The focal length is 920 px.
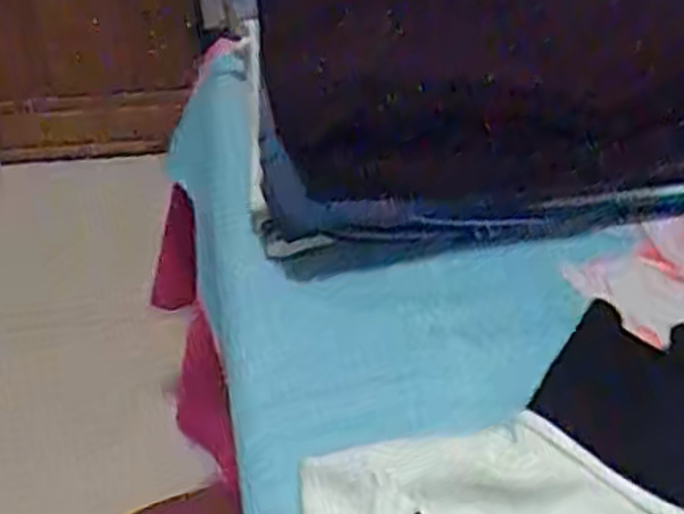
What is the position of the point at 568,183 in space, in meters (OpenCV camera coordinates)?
(0.131, -0.043, 0.532)

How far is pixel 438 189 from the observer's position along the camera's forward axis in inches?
20.84

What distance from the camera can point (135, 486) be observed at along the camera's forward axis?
0.473 m

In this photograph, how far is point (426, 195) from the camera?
529 millimetres

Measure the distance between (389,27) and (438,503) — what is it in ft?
0.805

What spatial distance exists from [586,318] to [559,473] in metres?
0.087

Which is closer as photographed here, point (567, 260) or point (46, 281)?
point (46, 281)

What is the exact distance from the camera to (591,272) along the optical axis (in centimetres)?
51.8

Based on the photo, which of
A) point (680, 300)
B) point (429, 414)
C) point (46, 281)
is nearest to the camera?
point (46, 281)

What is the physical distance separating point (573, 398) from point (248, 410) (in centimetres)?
16.4

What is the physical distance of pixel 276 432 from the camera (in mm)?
465

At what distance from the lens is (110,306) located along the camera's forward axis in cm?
42.8

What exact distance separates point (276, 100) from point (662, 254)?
23.6 centimetres

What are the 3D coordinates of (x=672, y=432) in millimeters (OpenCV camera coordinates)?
(159, 84, 447)

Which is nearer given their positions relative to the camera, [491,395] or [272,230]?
[491,395]

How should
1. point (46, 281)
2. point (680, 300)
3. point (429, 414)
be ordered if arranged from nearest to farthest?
point (46, 281)
point (429, 414)
point (680, 300)

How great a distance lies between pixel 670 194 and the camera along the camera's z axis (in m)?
0.544

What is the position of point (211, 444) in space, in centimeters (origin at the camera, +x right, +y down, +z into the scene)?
(-6.9, 10.0, 48.8)

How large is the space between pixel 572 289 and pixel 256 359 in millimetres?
176

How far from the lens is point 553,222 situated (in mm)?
539

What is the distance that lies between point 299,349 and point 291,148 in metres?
0.112

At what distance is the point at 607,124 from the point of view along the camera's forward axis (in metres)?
0.523

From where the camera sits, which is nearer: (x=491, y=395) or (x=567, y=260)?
(x=491, y=395)
